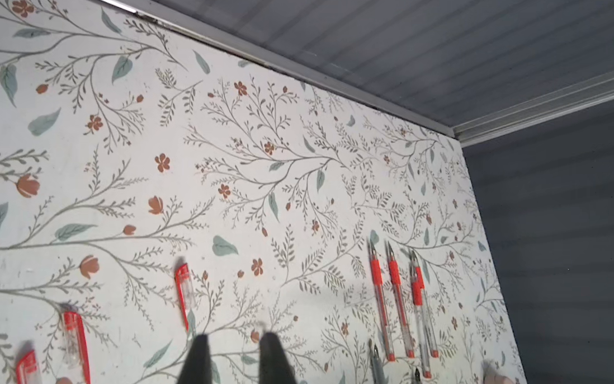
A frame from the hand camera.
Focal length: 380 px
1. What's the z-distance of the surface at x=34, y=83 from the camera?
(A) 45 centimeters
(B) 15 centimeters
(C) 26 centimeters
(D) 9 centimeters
C
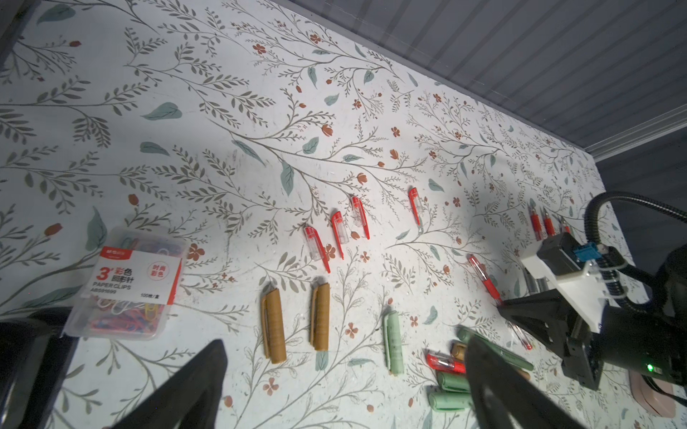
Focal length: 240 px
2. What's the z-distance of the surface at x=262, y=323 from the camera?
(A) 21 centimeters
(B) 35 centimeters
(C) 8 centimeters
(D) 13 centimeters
A
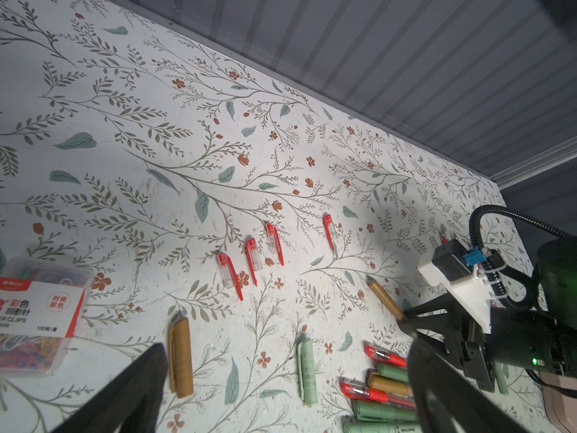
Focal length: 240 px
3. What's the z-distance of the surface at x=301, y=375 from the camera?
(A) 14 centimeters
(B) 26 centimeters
B
